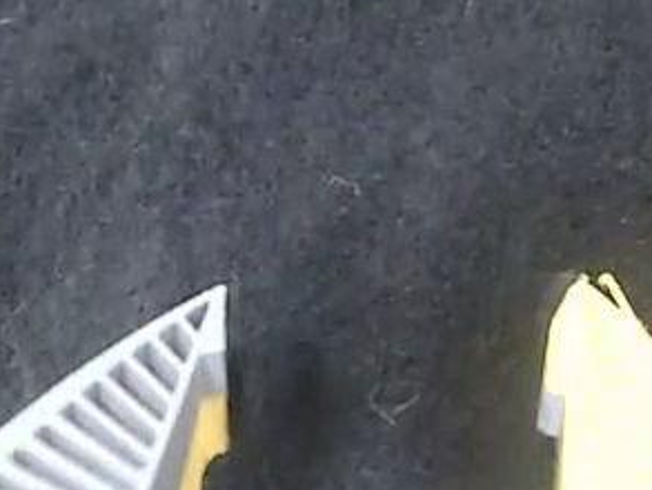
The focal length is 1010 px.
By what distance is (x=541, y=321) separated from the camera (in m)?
0.139

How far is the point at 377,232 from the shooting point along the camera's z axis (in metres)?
0.137

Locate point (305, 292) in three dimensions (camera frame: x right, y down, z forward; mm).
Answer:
(-3, 6, 138)

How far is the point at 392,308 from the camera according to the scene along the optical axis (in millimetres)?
138

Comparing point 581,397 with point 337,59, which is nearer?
point 581,397

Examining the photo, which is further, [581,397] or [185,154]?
[185,154]

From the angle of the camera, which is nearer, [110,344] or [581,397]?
[581,397]

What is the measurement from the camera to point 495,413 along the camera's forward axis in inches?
5.52

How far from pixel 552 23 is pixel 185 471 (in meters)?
0.075

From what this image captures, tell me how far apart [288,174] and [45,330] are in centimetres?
3.9

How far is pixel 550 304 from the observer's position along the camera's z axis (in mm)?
139

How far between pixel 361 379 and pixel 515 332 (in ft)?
0.071

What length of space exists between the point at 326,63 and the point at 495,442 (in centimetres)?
5.6

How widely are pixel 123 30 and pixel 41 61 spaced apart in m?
0.012

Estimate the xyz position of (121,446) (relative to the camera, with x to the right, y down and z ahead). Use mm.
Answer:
(-20, 19, 100)

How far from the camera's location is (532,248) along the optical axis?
0.453 feet

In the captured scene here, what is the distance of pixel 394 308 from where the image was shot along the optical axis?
0.454ft

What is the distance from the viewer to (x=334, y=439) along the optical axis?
0.140m

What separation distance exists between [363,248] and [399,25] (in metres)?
0.030

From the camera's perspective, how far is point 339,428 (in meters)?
0.140

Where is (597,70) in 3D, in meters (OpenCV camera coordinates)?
(0.036, -0.023, 0.136)
